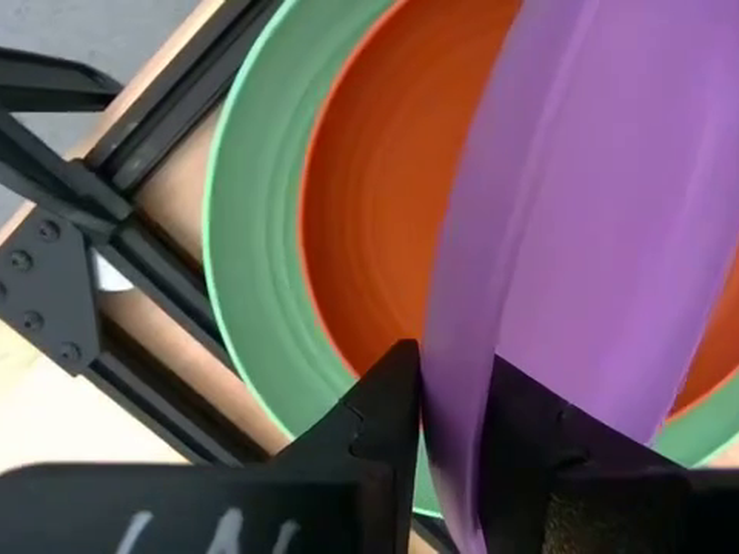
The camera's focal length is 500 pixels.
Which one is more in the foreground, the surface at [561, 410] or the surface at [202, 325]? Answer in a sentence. That's the surface at [561, 410].
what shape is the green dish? it's round.
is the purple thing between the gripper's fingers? yes, it's held between them
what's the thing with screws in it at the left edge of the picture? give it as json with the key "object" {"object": "black metal bracket"}
